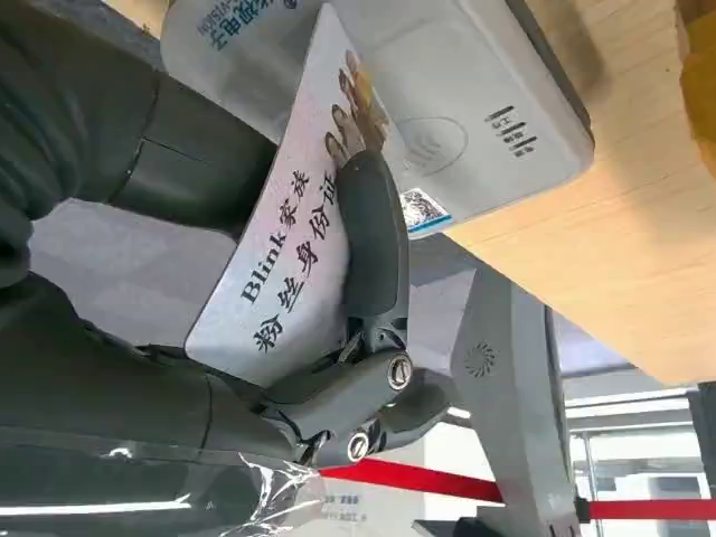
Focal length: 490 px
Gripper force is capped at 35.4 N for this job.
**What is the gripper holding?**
A printed card

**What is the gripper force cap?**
35.4 N

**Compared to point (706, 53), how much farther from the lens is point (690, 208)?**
10.5 centimeters behind.

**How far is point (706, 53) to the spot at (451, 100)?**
Roughly 6.8 centimeters in a straight line.

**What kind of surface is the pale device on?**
A light wood-look tabletop

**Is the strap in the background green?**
No, the strap in the background is red.

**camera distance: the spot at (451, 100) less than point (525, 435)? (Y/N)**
Y

